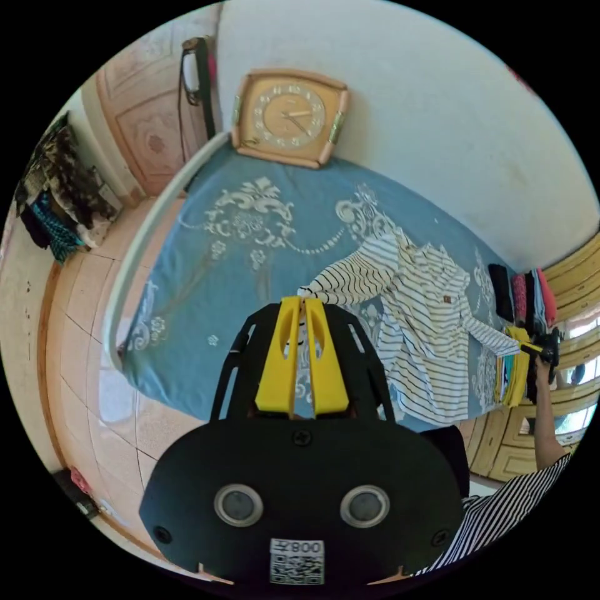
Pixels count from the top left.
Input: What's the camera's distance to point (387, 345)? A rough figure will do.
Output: About 42cm
